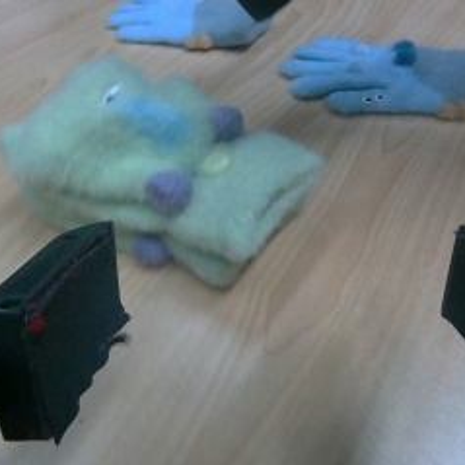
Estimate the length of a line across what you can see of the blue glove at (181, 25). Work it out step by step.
Actual size ≈ 12.7 cm
Edges: (107, 25), (269, 25)
Size in pixels = 269 − 107 = 162 px
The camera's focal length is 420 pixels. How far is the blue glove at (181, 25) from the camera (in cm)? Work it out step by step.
Distance from the camera = focal length × actual size / size in pixels = 420 × 12.7 / 162 = 32.9 cm
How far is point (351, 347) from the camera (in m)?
0.145
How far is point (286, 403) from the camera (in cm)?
13.3
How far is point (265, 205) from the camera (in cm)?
15.0
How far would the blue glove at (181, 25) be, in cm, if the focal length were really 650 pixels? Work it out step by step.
Distance from the camera = focal length × actual size / size in pixels = 650 × 12.7 / 162 = 51.0 cm
